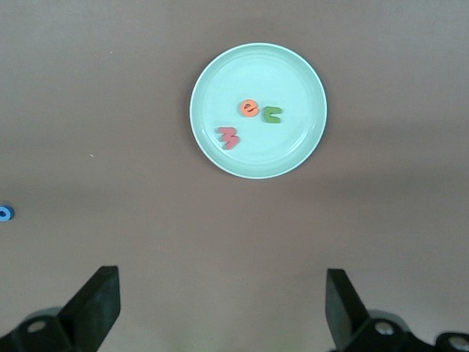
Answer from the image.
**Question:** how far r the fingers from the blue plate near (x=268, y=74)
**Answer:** 39.2 cm.

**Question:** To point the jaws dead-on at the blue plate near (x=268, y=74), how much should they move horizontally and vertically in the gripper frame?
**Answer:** 4.2 cm to the right, 12.6 cm up.

